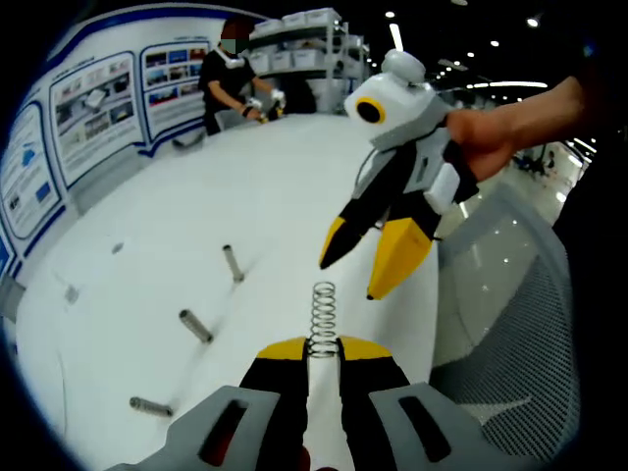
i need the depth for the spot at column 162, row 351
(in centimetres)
Approximately 17.4 cm.
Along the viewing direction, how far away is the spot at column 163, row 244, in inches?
Roughly 12.5 in from the viewpoint.
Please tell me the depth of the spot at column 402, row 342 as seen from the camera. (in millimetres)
It's 198 mm away.
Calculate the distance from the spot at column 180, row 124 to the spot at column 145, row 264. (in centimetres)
Straight line: 229.4 cm.
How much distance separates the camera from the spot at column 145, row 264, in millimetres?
Roughly 277 mm from the viewpoint.
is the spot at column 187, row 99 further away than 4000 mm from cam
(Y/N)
N
